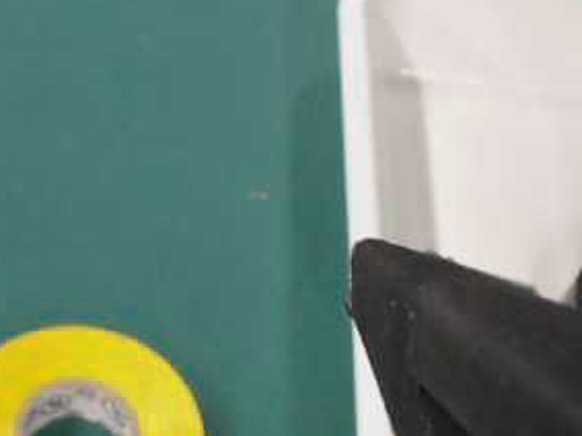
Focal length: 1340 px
Question: What distance separates the spot at pixel [531, 348] from the spot at pixel [223, 276] (millimeters)? Answer in a sentence.
Answer: In the real scene, the spot at pixel [531, 348] and the spot at pixel [223, 276] are separated by 336 mm, point to point.

Question: Could you tell me how far apart the spot at pixel [519, 400] and the spot at pixel [89, 340] really are (millimeters)? Answer in a sentence.
Answer: The straight-line distance between the spot at pixel [519, 400] and the spot at pixel [89, 340] is 302 mm.

Question: Which one's nearer, the spot at pixel [449, 58] or the spot at pixel [531, 348]? Answer in a sentence.
Answer: Of the spot at pixel [449, 58] and the spot at pixel [531, 348], nearest the camera position is the spot at pixel [531, 348].

